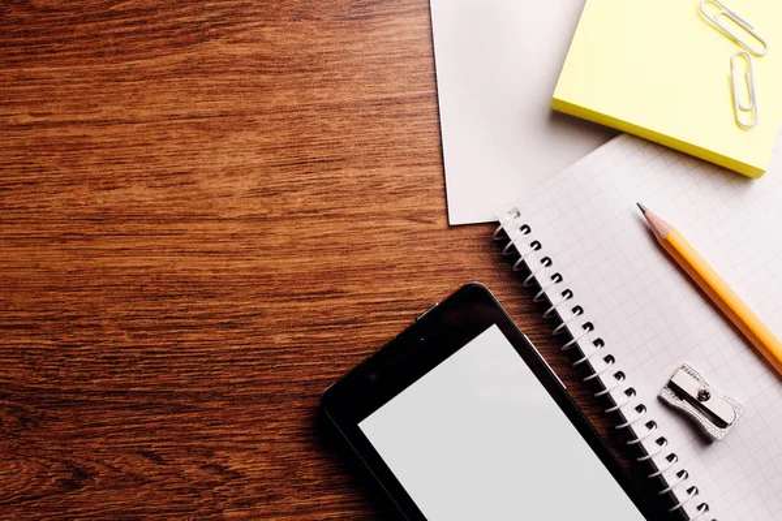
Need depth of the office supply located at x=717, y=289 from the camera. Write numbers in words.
Forty-two centimetres
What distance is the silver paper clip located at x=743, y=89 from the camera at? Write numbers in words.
Forty-three centimetres
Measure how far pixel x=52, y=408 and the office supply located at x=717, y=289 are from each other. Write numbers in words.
Twenty-four centimetres
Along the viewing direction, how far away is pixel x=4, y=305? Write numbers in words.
Forty-three centimetres
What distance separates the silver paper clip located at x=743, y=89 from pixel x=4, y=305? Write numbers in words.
Twenty-seven centimetres
